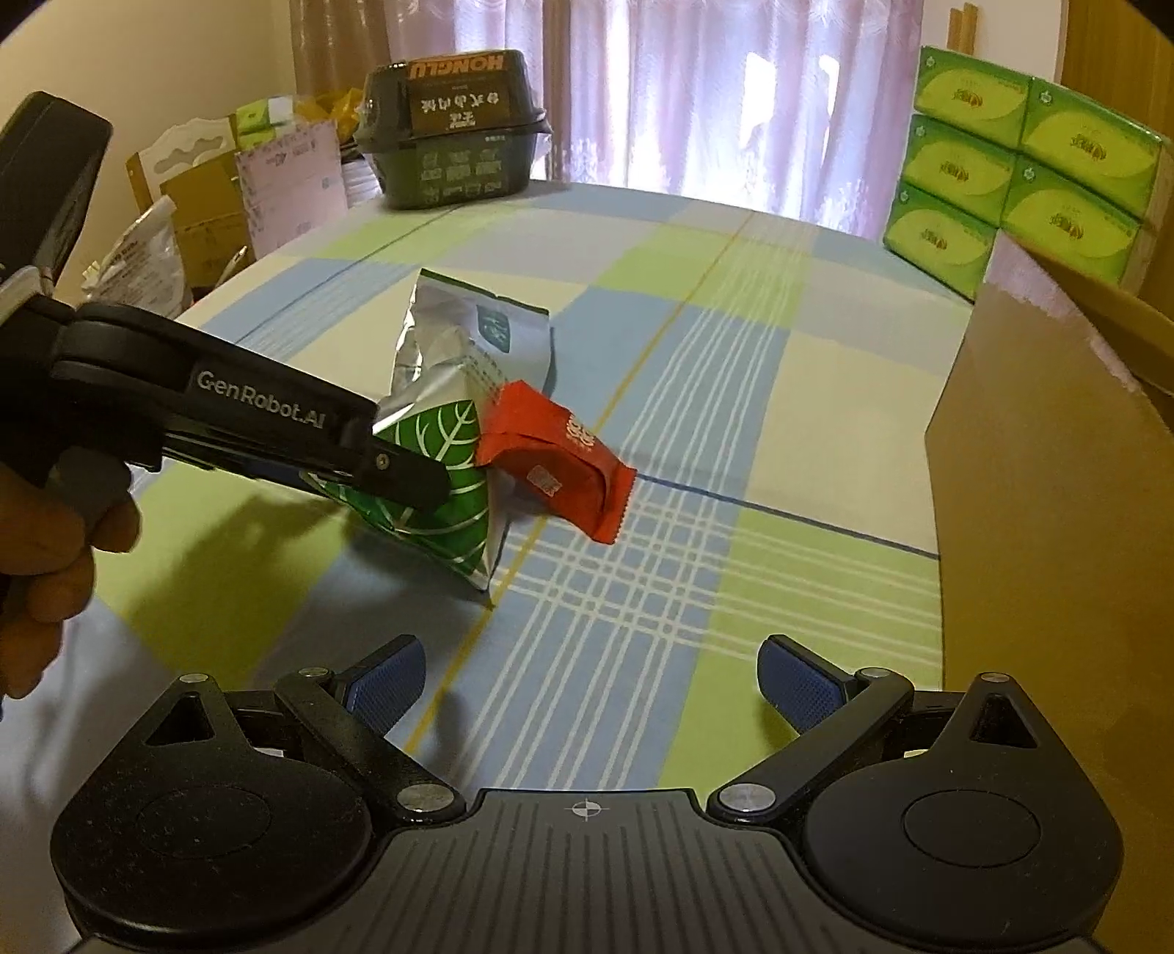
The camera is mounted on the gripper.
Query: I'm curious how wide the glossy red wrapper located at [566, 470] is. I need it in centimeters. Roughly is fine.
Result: My estimate is 3 centimeters.
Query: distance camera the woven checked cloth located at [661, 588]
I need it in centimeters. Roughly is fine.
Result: Somewhere near 20 centimeters.
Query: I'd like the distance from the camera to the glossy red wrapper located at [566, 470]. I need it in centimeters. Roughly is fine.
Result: About 22 centimeters from the camera.
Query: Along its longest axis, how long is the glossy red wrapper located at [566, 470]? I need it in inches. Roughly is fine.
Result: Somewhere around 3 inches.
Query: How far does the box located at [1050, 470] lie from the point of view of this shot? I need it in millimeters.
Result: It's about 122 millimeters away.
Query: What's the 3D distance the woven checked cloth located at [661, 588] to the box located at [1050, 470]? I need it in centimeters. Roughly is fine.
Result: Straight line: 14 centimeters.
